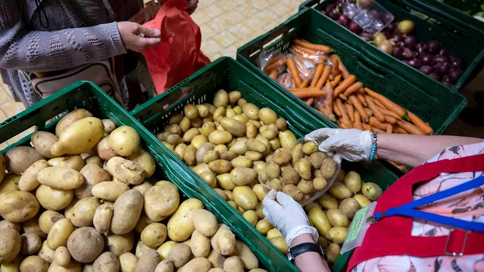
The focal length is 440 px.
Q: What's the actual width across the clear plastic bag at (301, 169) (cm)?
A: approx. 15.3cm
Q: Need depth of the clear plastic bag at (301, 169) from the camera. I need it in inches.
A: approx. 32.3in
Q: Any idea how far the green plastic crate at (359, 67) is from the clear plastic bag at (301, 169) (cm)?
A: approx. 48.4cm
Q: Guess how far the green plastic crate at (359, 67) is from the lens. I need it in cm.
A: approx. 118.2cm
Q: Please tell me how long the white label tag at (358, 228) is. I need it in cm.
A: approx. 9.5cm
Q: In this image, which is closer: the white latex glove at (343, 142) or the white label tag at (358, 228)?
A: the white label tag
